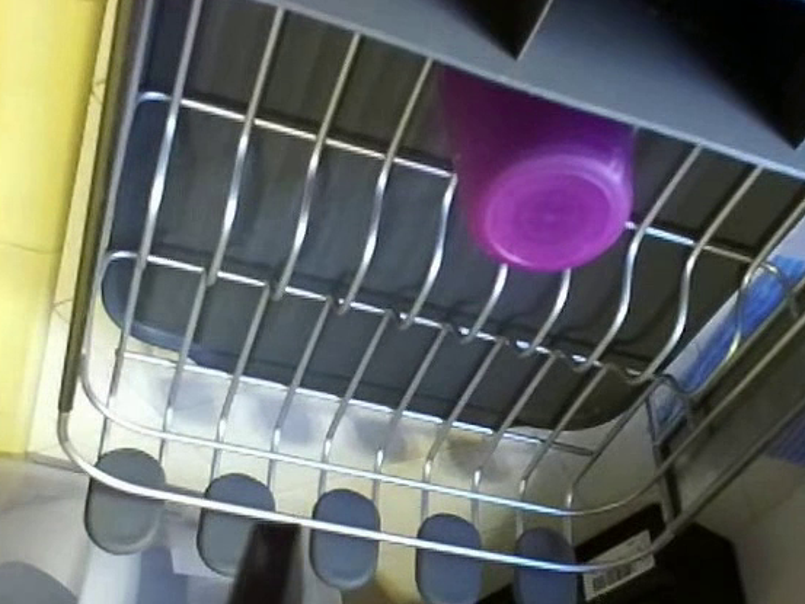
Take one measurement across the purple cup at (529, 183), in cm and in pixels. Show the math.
True size: about 6.6 cm
Endpoints: (453, 158), (630, 216)
Size in pixels = sqrt((630 - 453)^2 + (216 - 158)^2) = 186 px
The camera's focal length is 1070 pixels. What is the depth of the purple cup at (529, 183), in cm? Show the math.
Depth = focal length * true size / size in pixels = 1070 * 6.6 / 186 = 38.0 cm
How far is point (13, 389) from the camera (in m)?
0.64
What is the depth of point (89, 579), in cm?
66.1
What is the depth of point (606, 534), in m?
0.63
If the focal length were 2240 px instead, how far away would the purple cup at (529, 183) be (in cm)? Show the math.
Depth = focal length * true size / size in pixels = 2240 * 6.6 / 186 = 79.5 cm
